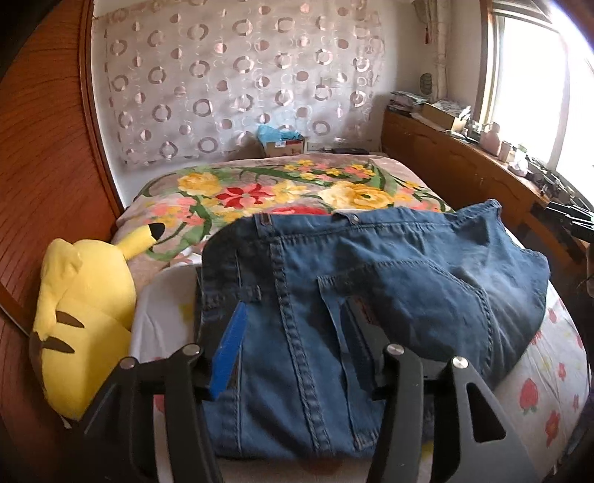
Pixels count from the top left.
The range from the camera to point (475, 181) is 110 centimeters.
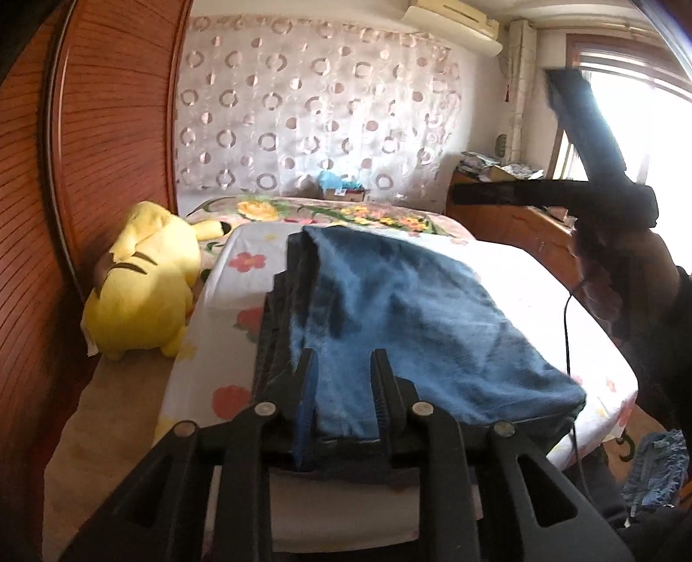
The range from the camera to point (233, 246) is 40 centimeters.
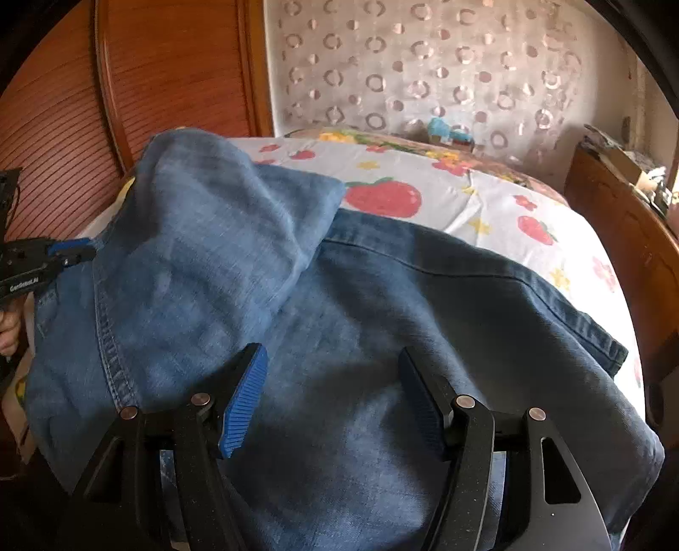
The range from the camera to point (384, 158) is 31 centimeters.
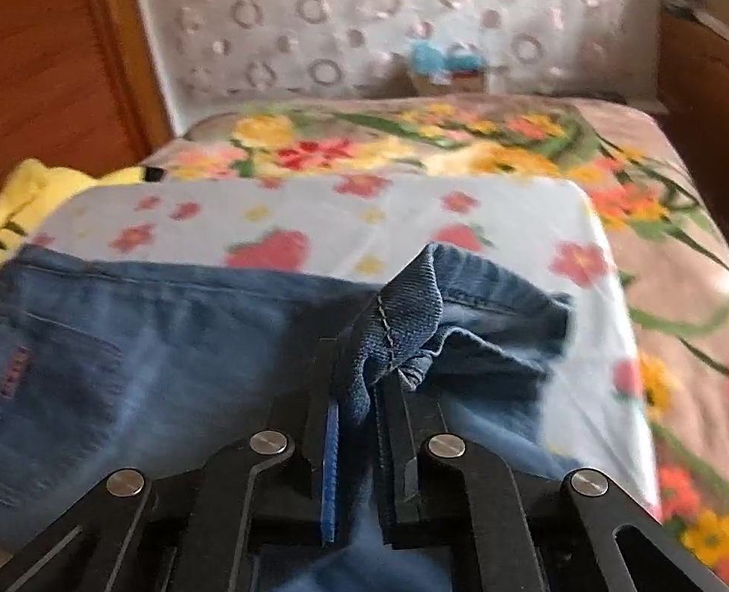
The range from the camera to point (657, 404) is 50 centimeters.
